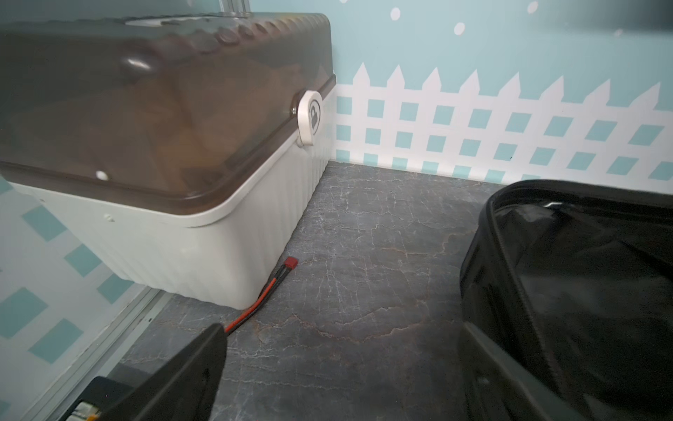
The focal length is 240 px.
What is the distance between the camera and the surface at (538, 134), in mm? It's about 400 mm away.
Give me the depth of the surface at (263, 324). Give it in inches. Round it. 9 in, roughly.
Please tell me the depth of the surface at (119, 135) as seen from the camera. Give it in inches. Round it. The camera is 5 in from the surface at (119, 135).
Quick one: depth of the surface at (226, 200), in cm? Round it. 16 cm or so.
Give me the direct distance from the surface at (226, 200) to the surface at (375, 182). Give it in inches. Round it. Roughly 11 in.
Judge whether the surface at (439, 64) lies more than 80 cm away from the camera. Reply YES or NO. NO
